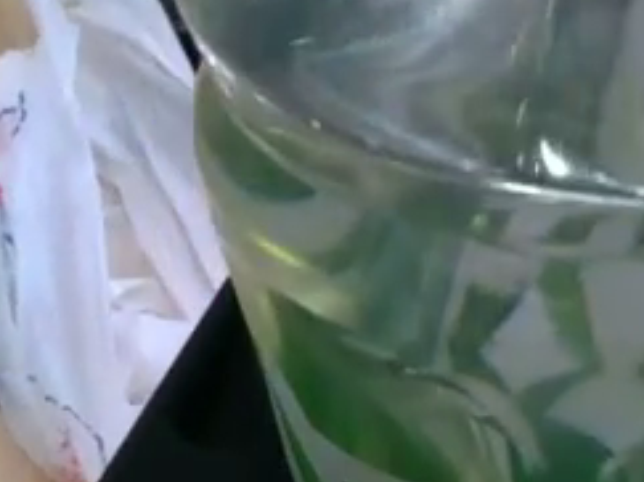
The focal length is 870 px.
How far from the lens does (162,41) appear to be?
24.03 inches

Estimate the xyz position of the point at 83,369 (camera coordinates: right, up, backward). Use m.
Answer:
(-0.110, -0.061, -0.443)

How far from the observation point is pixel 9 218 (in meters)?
0.451

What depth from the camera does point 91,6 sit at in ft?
1.895

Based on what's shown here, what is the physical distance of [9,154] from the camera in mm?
467

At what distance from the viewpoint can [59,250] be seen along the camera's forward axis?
0.460 m

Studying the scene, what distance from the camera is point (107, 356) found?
45.6cm

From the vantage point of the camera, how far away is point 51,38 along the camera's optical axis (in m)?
0.508

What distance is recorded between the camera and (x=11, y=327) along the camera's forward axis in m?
0.433
